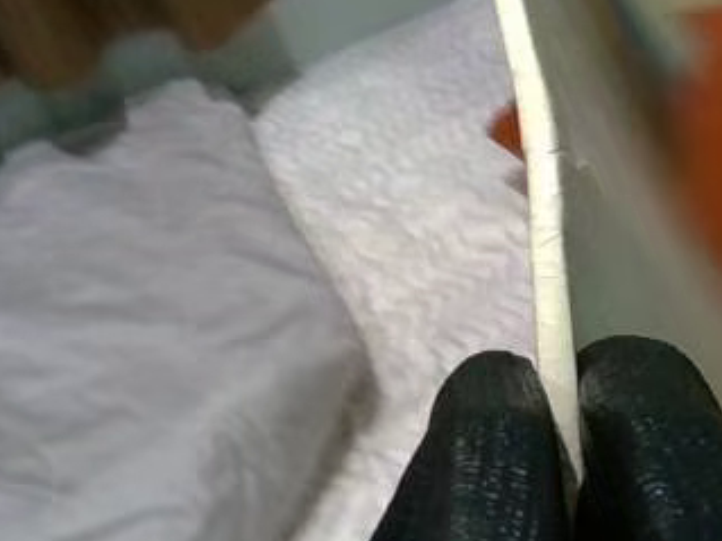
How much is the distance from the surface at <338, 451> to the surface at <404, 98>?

19.8 inches

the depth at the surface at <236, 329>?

27.4 inches

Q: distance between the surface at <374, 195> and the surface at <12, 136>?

18.2 inches

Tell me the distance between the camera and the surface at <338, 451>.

22.7 inches

